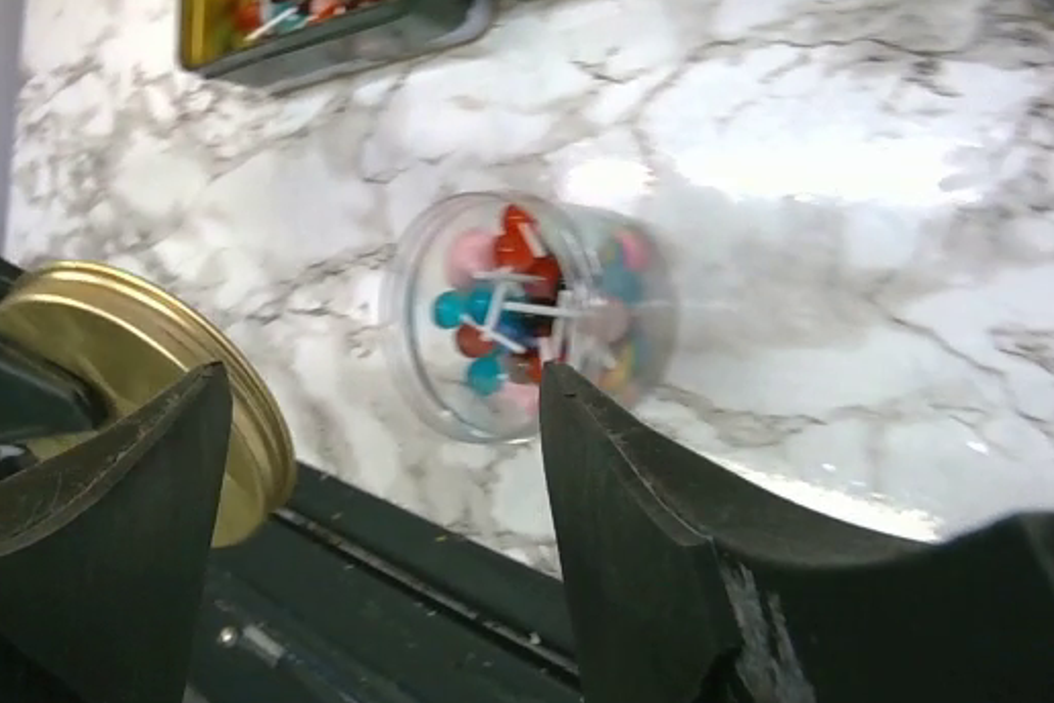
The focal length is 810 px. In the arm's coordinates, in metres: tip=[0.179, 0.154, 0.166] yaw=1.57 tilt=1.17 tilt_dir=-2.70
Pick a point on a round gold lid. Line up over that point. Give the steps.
Round gold lid: pixel (90, 317)
Going straight down, the gripper lands at: (739, 374)
Gap right in the image ≈ -0.062 m
Gap up in the image ≈ 0.015 m
Image right, in the arm's axes = (cos(yaw), sin(yaw)) = (cos(1.57), sin(1.57)) = (0.001, 1.000)
Image up, in the arm's axes = (-sin(yaw), cos(yaw)) = (-1.000, 0.001)
Move = gap right * image right + gap up * image up = -0.062 * (0.001, 1.000) + 0.015 * (-1.000, 0.001) = (-0.015, -0.062) m
New position = tip + move = (0.179, 0.154) + (-0.015, -0.062) = (0.164, 0.092) m
Distance to move = sqrt((-0.015)^2 + (-0.062)^2) = 0.064 m
Lined up before the move (within 0.02 m)? 0.064 >= 0.02, so no
